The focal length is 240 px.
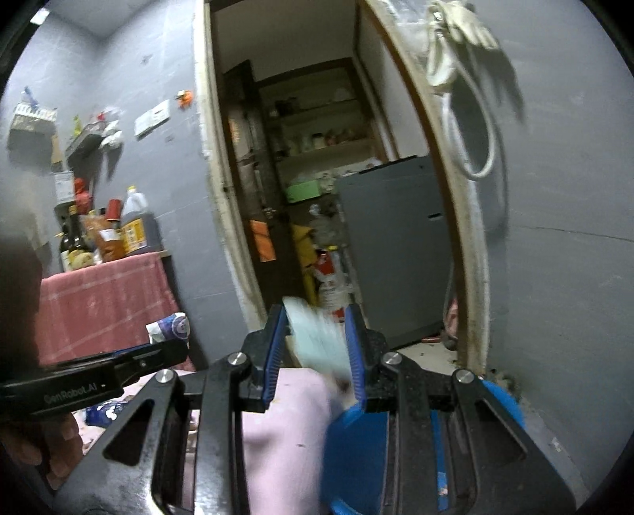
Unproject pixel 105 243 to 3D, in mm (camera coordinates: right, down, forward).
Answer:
(-674, -26, 581)

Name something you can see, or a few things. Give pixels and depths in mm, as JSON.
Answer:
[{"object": "pale green-and-white paper packet", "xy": [317, 336], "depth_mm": 113}, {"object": "basin", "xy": [356, 447], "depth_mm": 293}]

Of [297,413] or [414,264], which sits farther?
[414,264]

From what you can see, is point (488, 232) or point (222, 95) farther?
point (222, 95)

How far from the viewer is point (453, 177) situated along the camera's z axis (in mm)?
618

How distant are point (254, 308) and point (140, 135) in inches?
30.88

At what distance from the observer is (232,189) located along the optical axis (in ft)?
2.396

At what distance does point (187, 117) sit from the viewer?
2.150 feet

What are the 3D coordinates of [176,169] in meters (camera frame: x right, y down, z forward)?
(-0.446, -0.272, 0.682)

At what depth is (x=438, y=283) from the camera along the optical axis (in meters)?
1.009

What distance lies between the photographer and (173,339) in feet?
0.465

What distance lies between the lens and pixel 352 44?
4.865 feet

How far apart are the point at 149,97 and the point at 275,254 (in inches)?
45.29

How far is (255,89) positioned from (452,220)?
1.530 m

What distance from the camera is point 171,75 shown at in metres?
0.635

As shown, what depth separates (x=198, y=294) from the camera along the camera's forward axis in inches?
28.65

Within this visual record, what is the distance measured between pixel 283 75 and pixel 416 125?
1.375 m

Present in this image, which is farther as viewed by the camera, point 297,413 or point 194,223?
point 194,223
